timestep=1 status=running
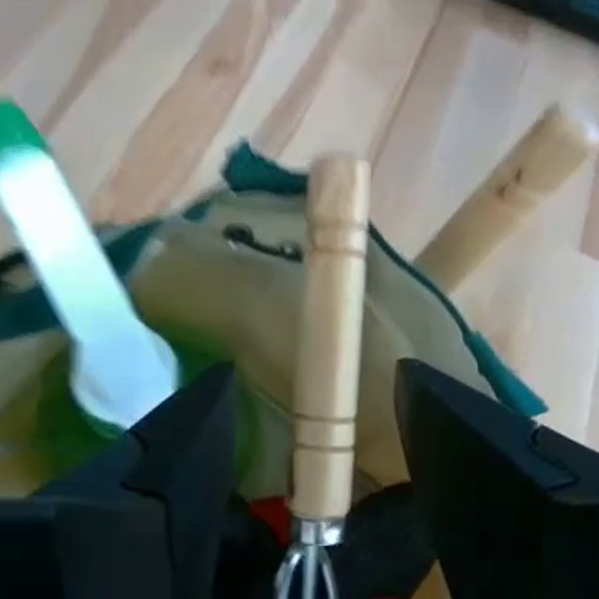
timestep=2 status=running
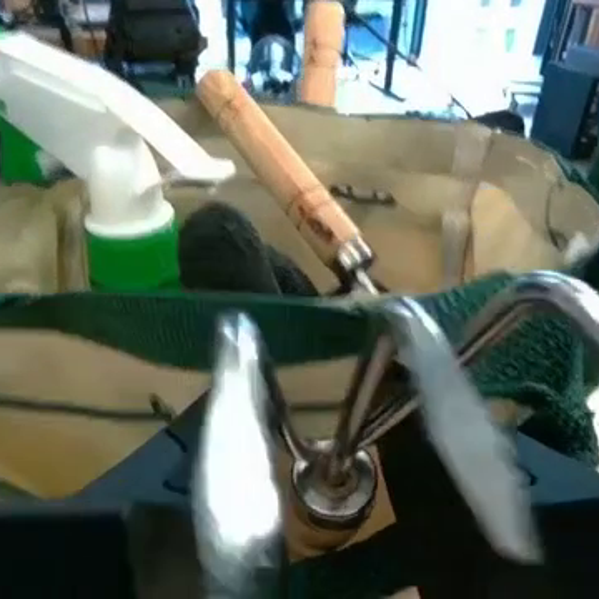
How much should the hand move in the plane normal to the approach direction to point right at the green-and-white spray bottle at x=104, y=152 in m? Left: 0.058 metres; up: 0.040 metres
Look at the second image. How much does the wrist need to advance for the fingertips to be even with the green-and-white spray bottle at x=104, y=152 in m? ~0.059 metres
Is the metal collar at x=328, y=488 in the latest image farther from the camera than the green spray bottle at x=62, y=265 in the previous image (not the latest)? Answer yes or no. No
